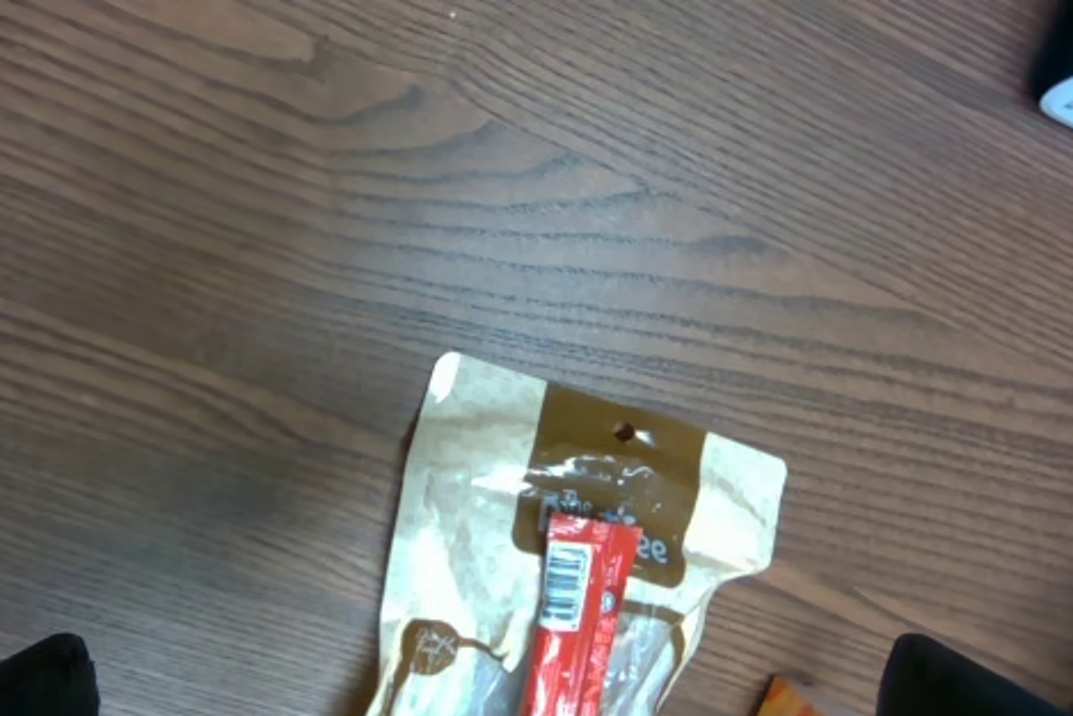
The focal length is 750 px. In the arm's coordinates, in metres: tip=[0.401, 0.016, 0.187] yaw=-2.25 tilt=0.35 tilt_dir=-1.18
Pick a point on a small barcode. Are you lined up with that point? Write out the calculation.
Small barcode: pixel (566, 575)
Spot straight below the gripper: (386, 426)
Error right in the picture ~ 0.060 m
Error up in the picture ~ -0.049 m
Picture right, in the arm's axes = (cos(yaw), sin(yaw)) = (cos(-2.25), sin(-2.25)) = (-0.628, -0.778)
Picture up, in the arm's axes = (-sin(yaw), cos(yaw)) = (0.778, -0.628)
Move = error right * picture right + error up * picture up = 0.060 * (-0.628, -0.778) + (-0.049) * (0.778, -0.628) = (-0.076, -0.016) m
New position = tip + move = (0.401, 0.016) + (-0.076, -0.016) = (0.325, 0.000) m
Length of the move = sqrt((-0.076)**2 + (-0.016)**2) = 0.078 m
Lined up (within 0.02 m)? 0.078 >= 0.02, so no
